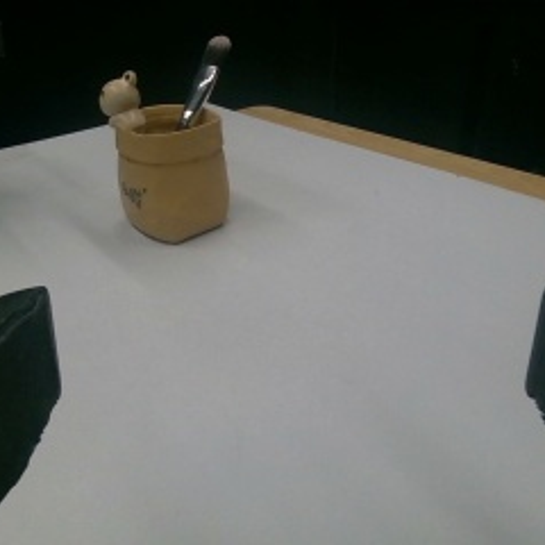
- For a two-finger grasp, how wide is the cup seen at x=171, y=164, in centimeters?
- 7.3 centimeters, roughly.
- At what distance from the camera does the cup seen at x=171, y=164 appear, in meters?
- About 0.314 meters from the camera.
